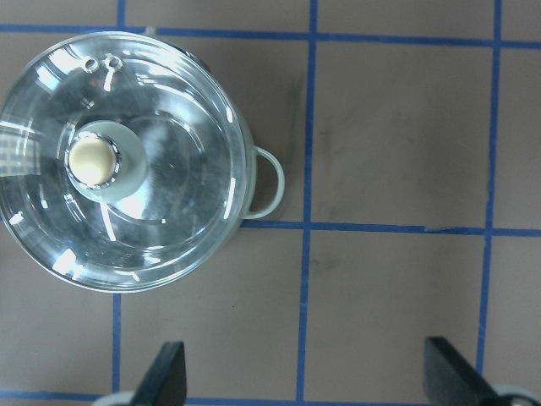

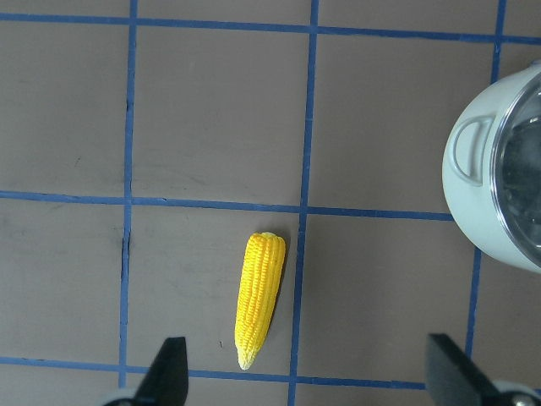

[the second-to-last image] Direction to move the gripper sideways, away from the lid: right.
